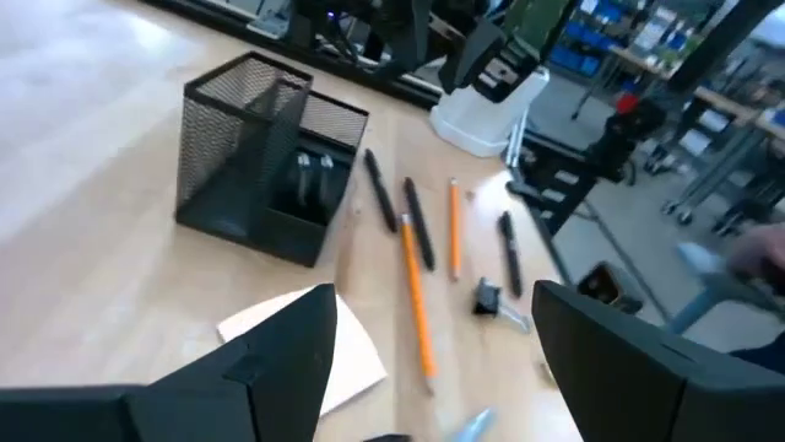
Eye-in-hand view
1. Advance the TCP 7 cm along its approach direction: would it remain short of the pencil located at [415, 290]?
yes
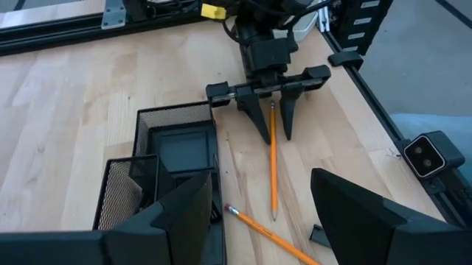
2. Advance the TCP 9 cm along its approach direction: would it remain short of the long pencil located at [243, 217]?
yes
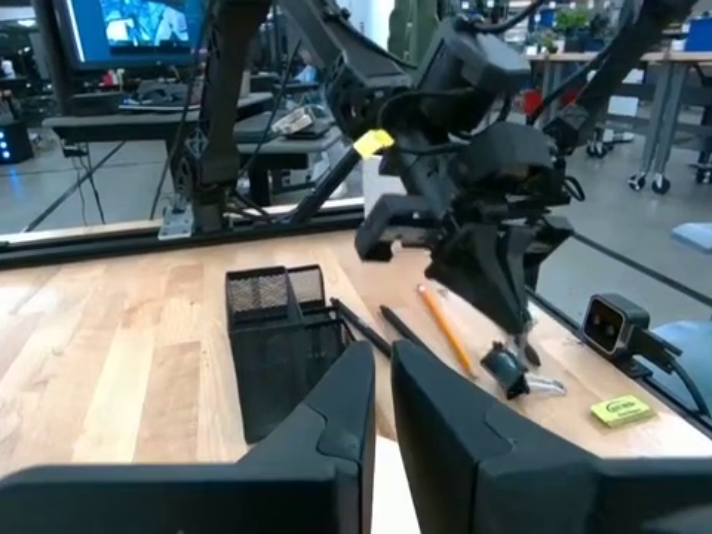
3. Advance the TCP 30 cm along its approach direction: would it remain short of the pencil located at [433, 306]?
yes
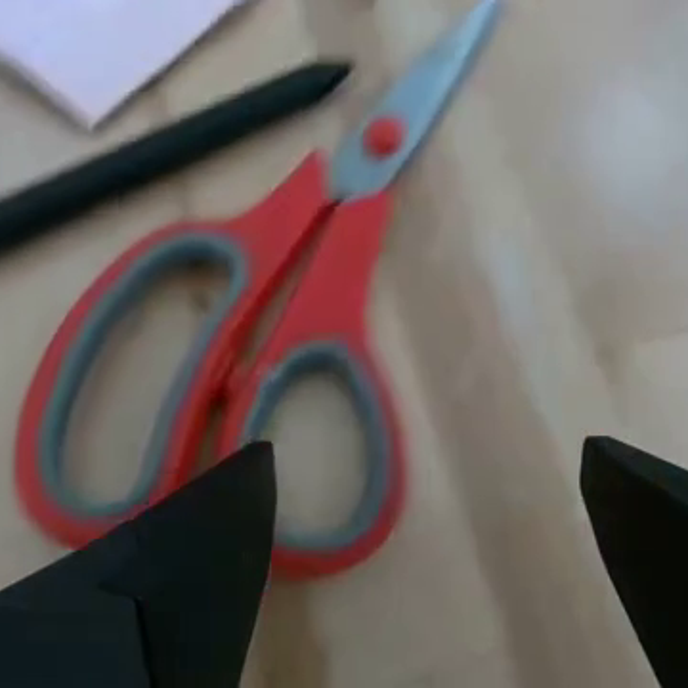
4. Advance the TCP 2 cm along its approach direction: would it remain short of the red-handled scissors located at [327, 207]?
yes
